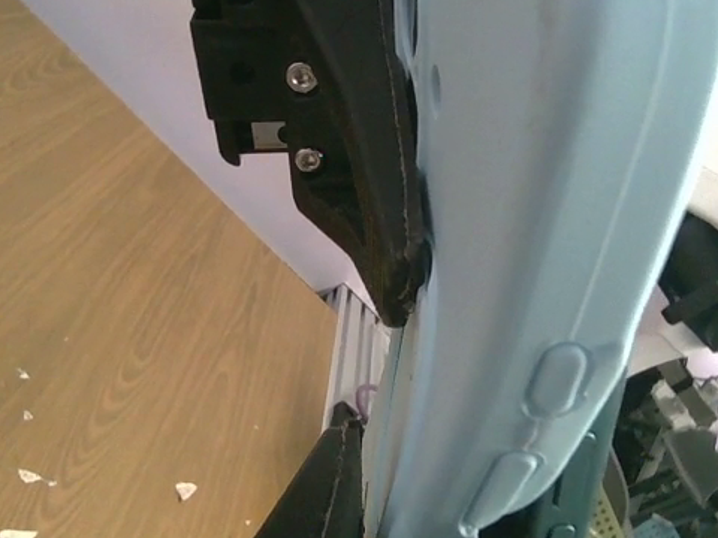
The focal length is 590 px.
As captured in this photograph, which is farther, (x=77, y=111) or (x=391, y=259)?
(x=77, y=111)

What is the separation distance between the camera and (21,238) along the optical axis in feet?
1.386

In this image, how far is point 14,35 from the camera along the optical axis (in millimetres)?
532

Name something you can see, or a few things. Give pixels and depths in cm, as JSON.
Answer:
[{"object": "phone case", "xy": [569, 187], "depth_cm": 4.6}]

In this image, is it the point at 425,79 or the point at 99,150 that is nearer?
the point at 425,79

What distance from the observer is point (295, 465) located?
0.531m

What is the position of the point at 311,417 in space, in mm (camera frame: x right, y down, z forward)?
(-46, 147, 588)

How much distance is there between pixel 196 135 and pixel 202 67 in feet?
1.859

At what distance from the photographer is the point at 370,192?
0.294 ft

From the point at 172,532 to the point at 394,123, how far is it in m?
0.383

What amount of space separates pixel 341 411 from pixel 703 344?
1.190 feet

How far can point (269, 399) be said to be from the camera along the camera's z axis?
1.809ft

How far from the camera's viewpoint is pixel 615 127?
0.044 metres

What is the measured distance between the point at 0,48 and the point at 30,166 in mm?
128

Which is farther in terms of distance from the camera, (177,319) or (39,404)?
(177,319)

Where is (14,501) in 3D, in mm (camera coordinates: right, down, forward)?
(-186, 126, 327)

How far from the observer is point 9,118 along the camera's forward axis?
0.474 m

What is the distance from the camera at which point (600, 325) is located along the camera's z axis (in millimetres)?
51
